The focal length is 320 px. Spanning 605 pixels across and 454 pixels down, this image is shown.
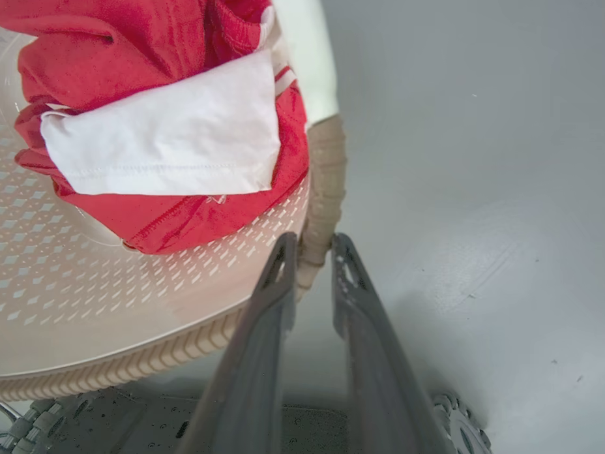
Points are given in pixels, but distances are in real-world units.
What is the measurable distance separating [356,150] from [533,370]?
1.075 feet

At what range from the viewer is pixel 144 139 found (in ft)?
0.69

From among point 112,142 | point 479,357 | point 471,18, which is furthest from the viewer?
point 479,357

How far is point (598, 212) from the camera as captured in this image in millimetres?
298

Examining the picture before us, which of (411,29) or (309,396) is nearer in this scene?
(411,29)

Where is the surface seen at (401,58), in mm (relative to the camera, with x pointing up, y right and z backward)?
(156, 91, -294)

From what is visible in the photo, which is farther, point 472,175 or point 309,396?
point 309,396

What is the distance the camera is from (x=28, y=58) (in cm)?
21.7

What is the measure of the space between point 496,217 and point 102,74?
361 mm

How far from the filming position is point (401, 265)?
35.8 centimetres

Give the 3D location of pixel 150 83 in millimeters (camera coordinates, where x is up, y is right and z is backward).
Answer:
(100, -105, -222)

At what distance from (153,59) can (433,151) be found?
0.832 ft

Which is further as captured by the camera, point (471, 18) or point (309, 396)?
point (309, 396)

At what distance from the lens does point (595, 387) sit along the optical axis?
0.36m

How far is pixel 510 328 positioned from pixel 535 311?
32 mm

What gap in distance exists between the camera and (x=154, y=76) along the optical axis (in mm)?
220

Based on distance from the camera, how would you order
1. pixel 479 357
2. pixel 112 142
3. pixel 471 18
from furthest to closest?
pixel 479 357 > pixel 471 18 > pixel 112 142

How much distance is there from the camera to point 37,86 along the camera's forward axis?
0.723ft

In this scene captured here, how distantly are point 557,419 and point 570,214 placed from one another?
26.4 centimetres

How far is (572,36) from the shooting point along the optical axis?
25.9cm

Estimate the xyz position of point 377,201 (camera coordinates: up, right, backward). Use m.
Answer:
(0.028, 0.079, -0.342)

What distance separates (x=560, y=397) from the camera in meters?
0.37

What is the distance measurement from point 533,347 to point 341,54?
0.38 m
